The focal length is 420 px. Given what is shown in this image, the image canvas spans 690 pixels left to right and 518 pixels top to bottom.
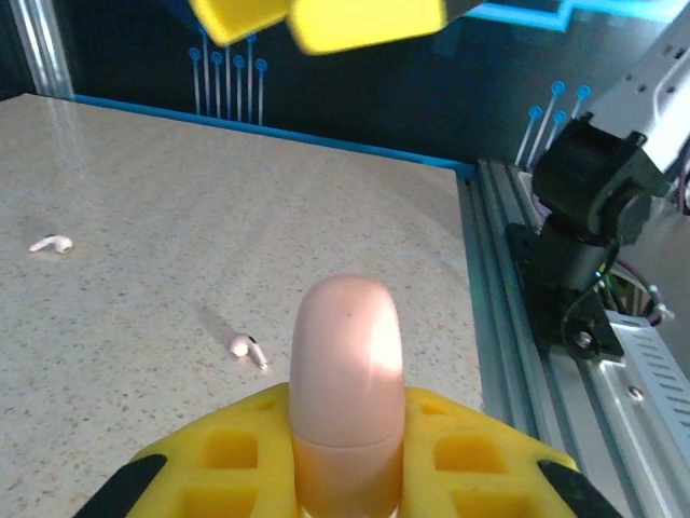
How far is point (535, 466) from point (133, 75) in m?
0.82

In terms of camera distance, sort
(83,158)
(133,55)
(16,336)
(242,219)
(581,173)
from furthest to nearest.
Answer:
(133,55), (83,158), (242,219), (581,173), (16,336)

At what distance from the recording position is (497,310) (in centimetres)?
39.8

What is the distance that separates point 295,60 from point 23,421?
0.57 meters

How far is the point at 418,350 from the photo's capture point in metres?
0.33

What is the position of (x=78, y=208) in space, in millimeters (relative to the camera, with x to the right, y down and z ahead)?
(-275, -51, 429)

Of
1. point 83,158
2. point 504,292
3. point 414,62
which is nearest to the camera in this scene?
point 504,292

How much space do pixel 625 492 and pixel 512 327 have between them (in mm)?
147

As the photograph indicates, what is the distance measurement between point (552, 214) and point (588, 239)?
0.04 meters

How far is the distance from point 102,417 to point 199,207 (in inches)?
10.08

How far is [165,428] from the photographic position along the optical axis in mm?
250

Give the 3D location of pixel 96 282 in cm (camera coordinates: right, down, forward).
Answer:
(-20.5, 2.0, 34.4)

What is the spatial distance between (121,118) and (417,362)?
59.4cm

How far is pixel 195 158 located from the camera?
55.7cm

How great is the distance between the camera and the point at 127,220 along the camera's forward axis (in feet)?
1.38

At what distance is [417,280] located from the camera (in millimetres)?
399

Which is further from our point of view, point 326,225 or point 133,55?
point 133,55

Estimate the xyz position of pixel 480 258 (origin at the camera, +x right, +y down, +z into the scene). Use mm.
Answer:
(154, 0, 476)

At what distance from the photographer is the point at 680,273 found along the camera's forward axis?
468 mm

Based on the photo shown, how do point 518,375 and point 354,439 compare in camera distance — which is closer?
point 354,439

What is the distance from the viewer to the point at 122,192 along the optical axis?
46.5 centimetres

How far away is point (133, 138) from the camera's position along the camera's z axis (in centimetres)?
58.4
